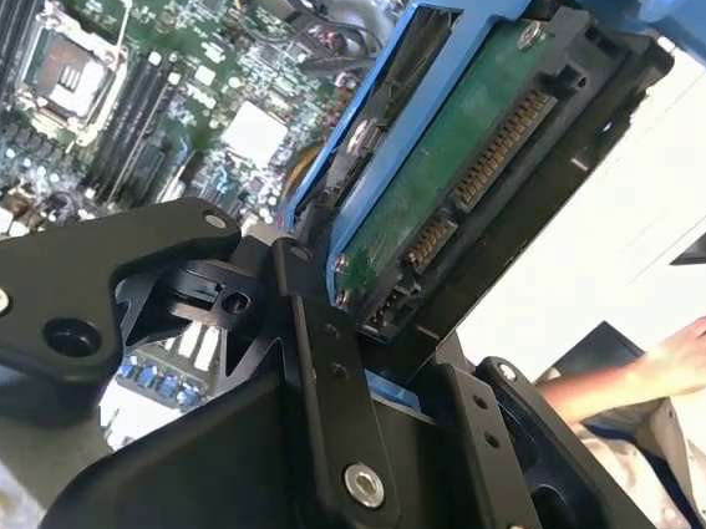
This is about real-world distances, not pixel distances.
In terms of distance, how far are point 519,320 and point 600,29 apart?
0.558 m

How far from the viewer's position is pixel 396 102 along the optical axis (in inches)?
5.56

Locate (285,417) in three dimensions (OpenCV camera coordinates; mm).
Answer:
(-11, 24, 78)

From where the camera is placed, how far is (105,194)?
473 millimetres

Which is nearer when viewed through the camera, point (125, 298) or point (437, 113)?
point (125, 298)

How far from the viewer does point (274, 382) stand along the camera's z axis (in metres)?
0.084

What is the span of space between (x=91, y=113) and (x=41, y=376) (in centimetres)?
45.2

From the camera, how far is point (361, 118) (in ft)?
0.535

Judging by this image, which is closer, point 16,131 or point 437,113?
point 437,113

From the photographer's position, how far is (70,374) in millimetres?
61

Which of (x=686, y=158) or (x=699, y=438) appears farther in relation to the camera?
(x=699, y=438)

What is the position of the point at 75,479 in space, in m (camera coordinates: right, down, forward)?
(-0.033, 0.026, 0.057)

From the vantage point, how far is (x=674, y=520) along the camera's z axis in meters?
0.852

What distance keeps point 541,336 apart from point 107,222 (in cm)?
60.8

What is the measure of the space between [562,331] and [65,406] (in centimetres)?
63.5

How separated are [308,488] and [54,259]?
52mm

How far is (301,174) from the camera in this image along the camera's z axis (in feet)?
1.326

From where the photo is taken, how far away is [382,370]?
0.111m

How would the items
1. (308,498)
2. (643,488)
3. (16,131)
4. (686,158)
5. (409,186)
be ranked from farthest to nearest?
(643,488)
(686,158)
(16,131)
(409,186)
(308,498)

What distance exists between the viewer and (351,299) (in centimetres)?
11.5

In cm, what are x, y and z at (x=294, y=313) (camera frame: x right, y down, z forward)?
(-1.1, 0.9, 9.2)

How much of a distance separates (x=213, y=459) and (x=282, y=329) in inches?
1.22

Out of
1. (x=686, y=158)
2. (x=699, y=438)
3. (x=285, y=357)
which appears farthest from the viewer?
(x=699, y=438)
